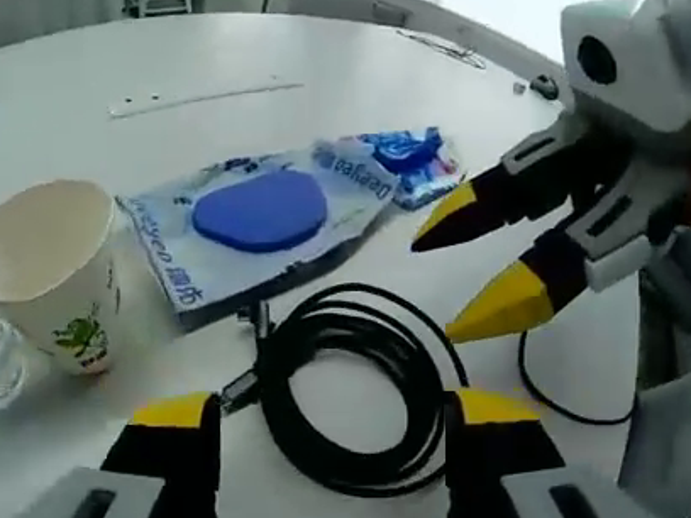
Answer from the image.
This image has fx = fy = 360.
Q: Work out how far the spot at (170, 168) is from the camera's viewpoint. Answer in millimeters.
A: 274 millimeters, roughly.
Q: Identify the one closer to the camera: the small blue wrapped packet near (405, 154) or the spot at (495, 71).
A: The small blue wrapped packet near (405, 154) is closer to the camera.
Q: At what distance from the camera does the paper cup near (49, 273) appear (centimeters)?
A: I'd say 11.8 centimeters.
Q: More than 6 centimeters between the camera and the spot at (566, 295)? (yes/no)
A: yes
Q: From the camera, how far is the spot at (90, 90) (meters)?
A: 0.339 meters, roughly.
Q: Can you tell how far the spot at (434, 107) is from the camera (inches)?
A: Approximately 23.1 inches.
